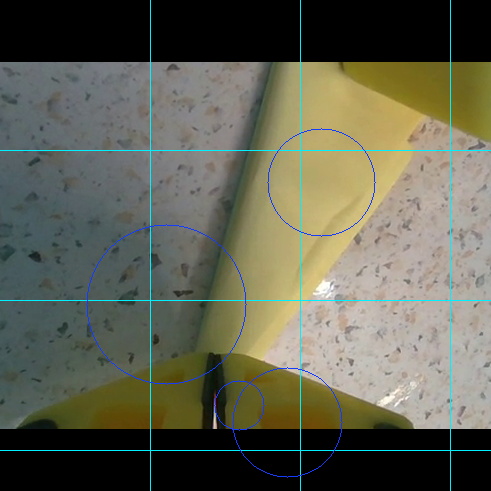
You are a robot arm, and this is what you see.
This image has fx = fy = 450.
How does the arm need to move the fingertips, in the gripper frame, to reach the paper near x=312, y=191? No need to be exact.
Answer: 2 cm right; 3 cm up; 3 cm forward
